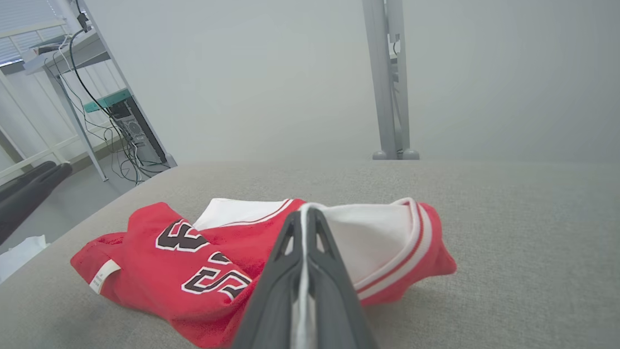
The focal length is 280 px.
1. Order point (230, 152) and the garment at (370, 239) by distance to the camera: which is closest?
garment at (370, 239)
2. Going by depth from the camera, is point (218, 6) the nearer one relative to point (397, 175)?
no
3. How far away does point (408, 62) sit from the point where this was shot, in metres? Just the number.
0.605
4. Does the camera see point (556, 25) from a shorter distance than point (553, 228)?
no
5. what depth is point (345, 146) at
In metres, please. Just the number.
0.781
